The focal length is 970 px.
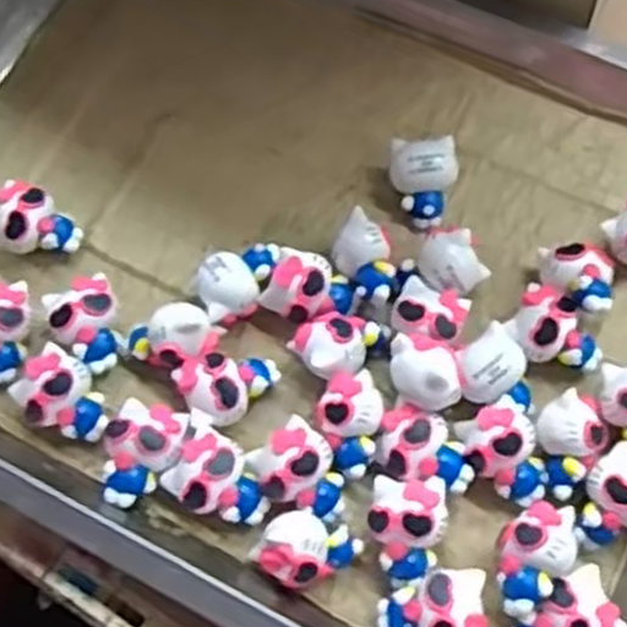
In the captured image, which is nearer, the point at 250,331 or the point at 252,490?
the point at 252,490

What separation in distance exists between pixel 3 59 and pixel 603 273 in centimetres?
26.2

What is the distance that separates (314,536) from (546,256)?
13.0cm

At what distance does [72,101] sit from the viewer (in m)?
0.407

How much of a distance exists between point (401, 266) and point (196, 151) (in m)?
0.101

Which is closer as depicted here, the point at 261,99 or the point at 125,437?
the point at 125,437

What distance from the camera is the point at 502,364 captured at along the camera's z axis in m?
0.331

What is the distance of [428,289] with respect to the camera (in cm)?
34.8

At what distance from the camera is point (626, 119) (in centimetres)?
38.2

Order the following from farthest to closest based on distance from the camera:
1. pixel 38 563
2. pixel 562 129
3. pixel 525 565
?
pixel 562 129 > pixel 38 563 > pixel 525 565

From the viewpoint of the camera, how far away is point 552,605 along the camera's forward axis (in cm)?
30.3

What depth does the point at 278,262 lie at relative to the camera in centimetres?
34.9

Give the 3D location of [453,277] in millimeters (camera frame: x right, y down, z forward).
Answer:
(50, -13, 344)

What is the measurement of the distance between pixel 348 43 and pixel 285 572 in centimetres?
21.7

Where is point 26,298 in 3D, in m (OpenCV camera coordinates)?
(-0.105, -0.006, 0.359)

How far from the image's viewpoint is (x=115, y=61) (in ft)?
1.351

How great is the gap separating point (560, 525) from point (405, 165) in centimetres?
14.2

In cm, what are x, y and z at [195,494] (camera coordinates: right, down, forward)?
(-3.9, 5.9, 32.3)

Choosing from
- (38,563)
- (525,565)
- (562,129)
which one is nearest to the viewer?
(525,565)

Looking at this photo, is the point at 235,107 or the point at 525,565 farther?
the point at 235,107

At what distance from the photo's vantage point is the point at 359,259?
349mm

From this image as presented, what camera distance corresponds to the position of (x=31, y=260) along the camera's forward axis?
38.0 cm

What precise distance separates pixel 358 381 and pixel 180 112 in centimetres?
14.6
